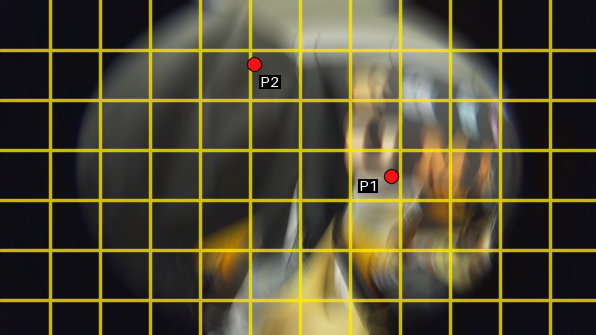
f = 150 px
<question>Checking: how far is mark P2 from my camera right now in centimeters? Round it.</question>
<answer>47 cm</answer>
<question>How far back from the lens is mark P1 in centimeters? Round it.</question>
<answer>70 cm</answer>
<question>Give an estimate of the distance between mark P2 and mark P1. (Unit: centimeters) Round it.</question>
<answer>92 cm</answer>
